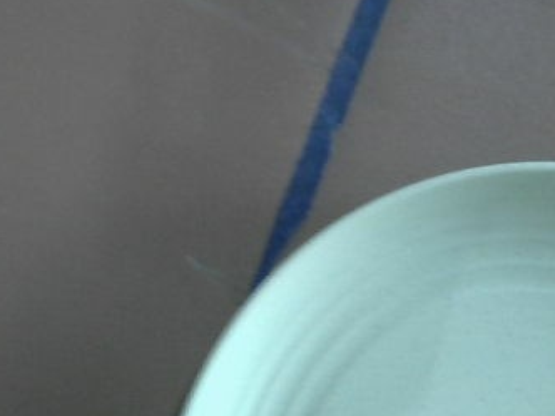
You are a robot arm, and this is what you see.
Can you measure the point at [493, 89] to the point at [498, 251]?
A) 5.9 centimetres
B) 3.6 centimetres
A) 5.9 centimetres
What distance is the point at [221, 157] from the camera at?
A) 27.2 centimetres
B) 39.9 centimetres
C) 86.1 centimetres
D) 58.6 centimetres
A) 27.2 centimetres
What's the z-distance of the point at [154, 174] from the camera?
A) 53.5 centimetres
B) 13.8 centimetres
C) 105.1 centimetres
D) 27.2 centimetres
D) 27.2 centimetres
